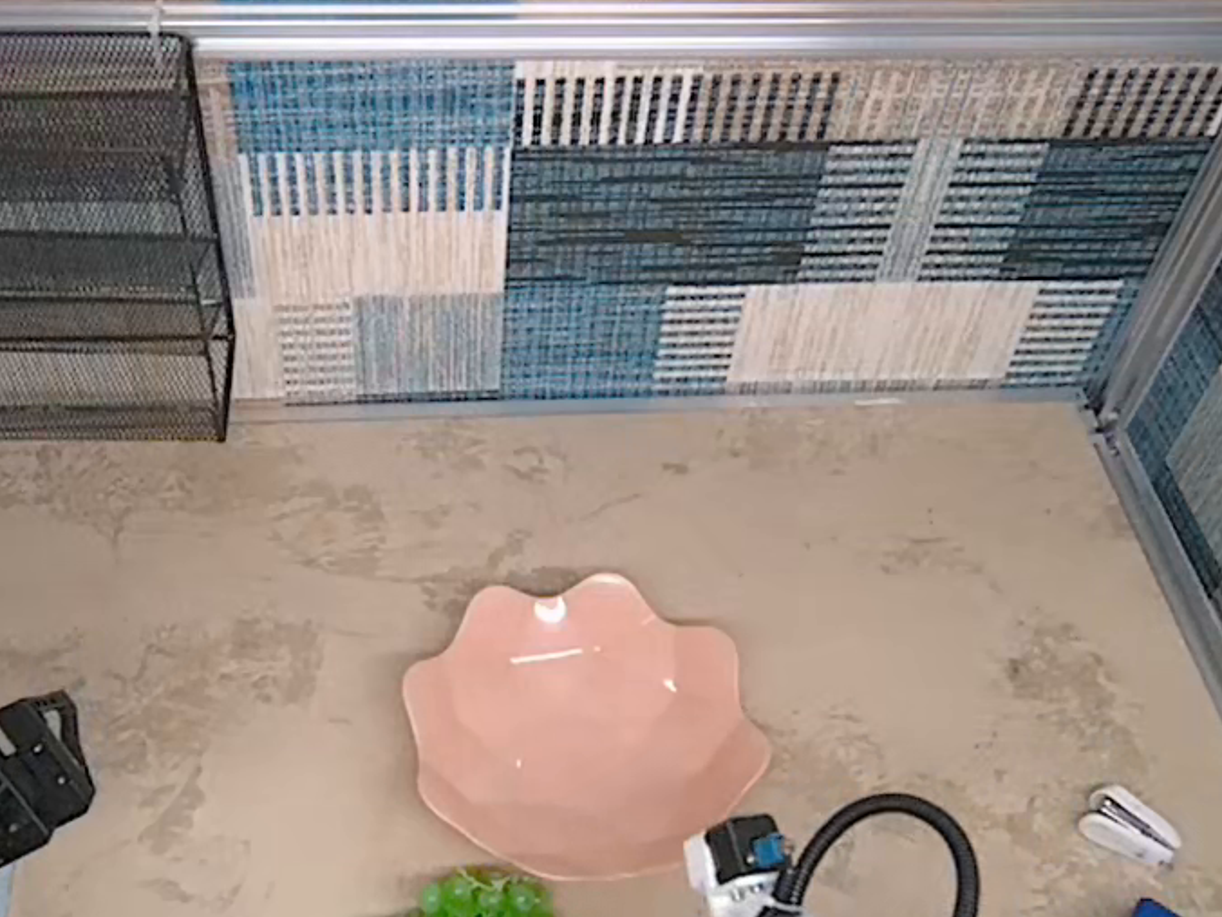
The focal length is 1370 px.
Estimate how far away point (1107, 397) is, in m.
1.252
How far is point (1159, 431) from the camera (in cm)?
121.7
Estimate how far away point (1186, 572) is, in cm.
117.3
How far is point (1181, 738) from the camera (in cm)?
102.4
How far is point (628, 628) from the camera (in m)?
1.026
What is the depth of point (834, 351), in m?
1.246
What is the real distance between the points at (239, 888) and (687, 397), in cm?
62.7
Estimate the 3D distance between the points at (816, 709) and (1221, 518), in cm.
40.6
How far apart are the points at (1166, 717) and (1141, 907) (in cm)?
22.0
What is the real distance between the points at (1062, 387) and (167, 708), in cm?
86.9
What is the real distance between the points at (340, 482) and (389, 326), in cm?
14.3
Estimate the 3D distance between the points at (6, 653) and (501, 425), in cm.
47.3
